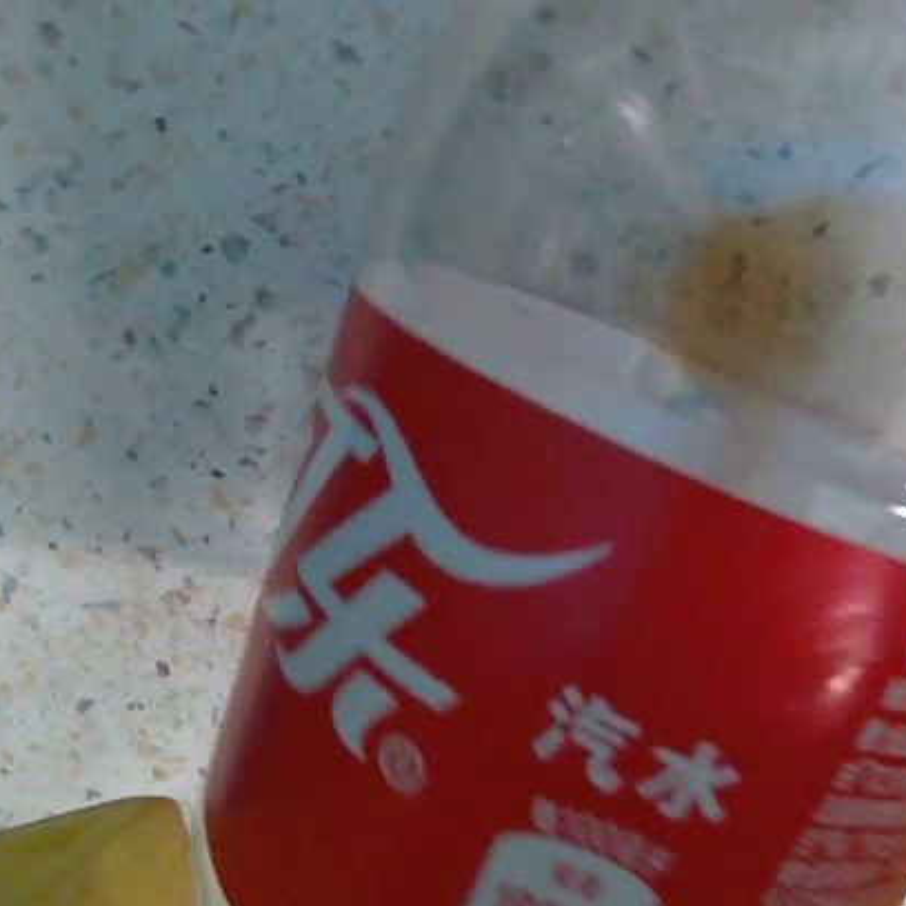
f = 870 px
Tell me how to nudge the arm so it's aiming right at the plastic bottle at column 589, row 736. Right by 2 millimetres / up by 36 millimetres.
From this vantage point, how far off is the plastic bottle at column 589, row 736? Approx. 56 millimetres.
